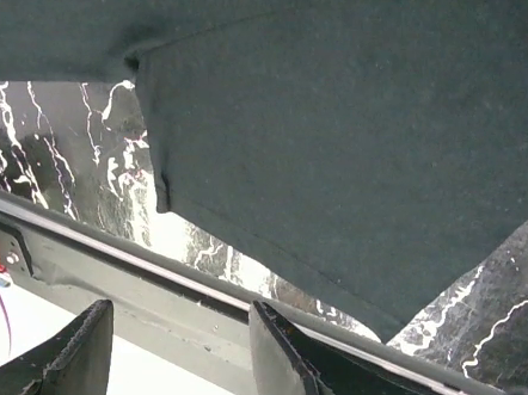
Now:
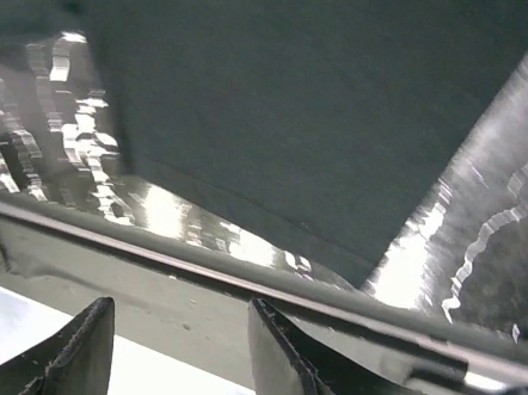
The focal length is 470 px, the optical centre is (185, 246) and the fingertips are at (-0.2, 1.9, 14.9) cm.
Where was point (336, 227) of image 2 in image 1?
[369, 286]
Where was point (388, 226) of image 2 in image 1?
[421, 293]
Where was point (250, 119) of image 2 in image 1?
[297, 183]
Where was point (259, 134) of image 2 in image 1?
[305, 197]
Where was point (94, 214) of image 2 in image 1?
[125, 238]
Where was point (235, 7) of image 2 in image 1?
[297, 85]
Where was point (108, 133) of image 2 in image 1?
[148, 171]
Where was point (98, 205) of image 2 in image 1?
[131, 232]
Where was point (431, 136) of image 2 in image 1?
[475, 225]
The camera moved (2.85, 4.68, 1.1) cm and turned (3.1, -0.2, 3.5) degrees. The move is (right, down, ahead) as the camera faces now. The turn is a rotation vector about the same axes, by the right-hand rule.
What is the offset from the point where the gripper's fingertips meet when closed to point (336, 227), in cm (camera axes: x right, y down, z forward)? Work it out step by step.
Match in image 1: (369, 286)
Lens distortion: small
Without the rotation = (369, 286) rotated by (-3.1, 0.2, -3.5) degrees = (375, 300)
Parallax in y = 300 - 227 = 73 px
Pixels from centre = 300 - 246 = 54 px
Depth = (focal length * move down - pixels from centre * move ahead) / parallax = (470 * 4.68 - 54 * 1.1) / 73 = (2199.6 - 59.4) / 73 = 2140.2 / 73 = 29.3 cm
Right of the camera = (x - centre x) * depth / focal length = (336 - 185) * 29.3 / 470 = 9.4 cm
Down from the camera = (y - centre y) * depth / focal length = (227 - 246) * 29.3 / 470 = -1.2 cm
Offset = (right, down, depth) - fingertips = (9.4, -1.2, 29.3) - (-0.2, 1.9, 14.9) = (9.6, -3.1, 14.4) cm
Between the fingers? no
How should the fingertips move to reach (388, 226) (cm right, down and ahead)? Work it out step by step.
Match in image 1: (421, 293)
Lens distortion: small
Without the rotation = (421, 293) rotated by (-3.1, 0.2, -3.5) degrees = (428, 304)
Parallax in y = 304 - 226 = 78 px
Pixels from centre = 304 - 246 = 58 px
Depth = (focal length * move down - pixels from centre * move ahead) / parallax = (470 * 4.68 - 58 * 1.1) / 78 = (2199.6 - 63.8) / 78 = 2135.8 / 78 = 27.4 cm
Right of the camera ~ 12.0 cm
Down from the camera ~ -1.2 cm
Offset = (right, down, depth) - fingertips = (12.0, -1.2, 27.4) - (-0.2, 1.9, 14.9) = (12.2, -3.1, 12.5) cm
Between the fingers? no
